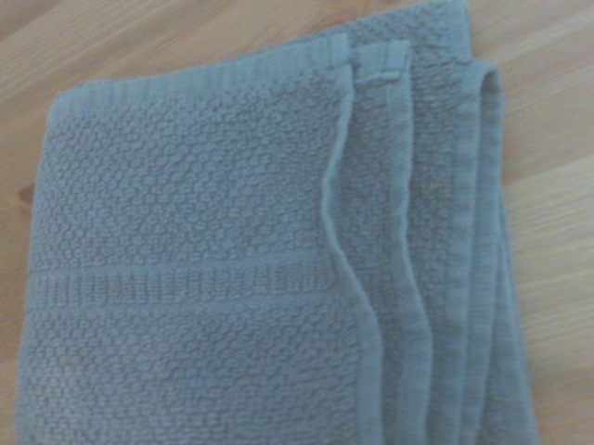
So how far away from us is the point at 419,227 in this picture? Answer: 18.7 centimetres.
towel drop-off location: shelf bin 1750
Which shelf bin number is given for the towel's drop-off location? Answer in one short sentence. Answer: The towel should go to shelf bin 1750.
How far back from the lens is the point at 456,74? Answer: 19.0 centimetres.
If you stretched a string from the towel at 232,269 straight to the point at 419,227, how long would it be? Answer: 6.8 centimetres.
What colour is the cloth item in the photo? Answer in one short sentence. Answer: The cloth is a greyish blue.
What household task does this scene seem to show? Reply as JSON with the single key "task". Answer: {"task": "folding a towel"}
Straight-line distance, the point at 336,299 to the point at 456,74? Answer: 8.4 centimetres.
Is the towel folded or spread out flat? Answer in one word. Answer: Folded
